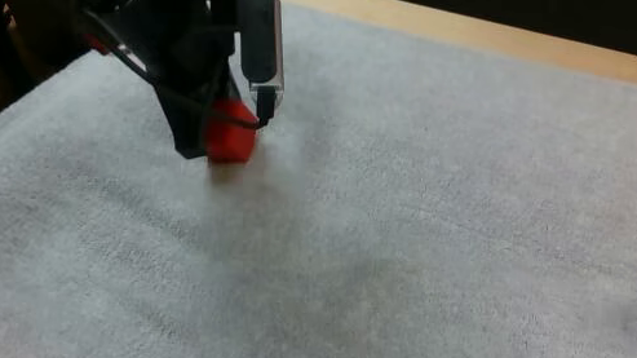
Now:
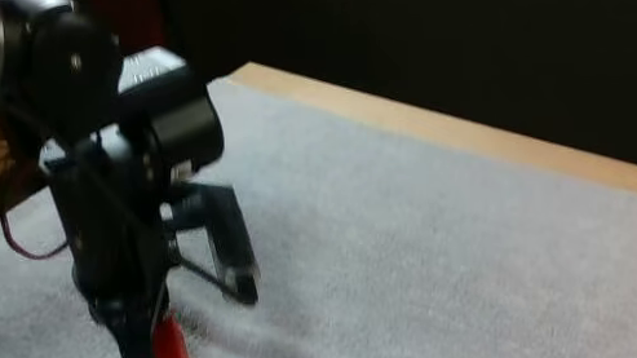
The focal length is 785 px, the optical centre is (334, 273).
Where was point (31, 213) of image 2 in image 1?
[7, 126]
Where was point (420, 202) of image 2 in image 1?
[410, 100]
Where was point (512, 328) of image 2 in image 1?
[506, 226]
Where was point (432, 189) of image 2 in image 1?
[422, 86]
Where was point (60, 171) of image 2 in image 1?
moved
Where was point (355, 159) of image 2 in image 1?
[342, 58]
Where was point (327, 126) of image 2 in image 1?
[312, 23]
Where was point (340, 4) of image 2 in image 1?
out of view
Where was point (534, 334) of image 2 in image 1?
[528, 231]
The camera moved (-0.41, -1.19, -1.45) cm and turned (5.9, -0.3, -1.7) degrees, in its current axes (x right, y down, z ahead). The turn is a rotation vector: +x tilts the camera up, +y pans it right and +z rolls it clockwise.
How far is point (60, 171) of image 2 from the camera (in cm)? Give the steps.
Same point in image 1: it moved, so can't triangulate
Depth by eye ≈ 44.9 cm
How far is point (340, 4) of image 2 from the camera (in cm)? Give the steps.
Same point in image 1: out of view, so can't triangulate
Depth by eye ≈ 110.7 cm
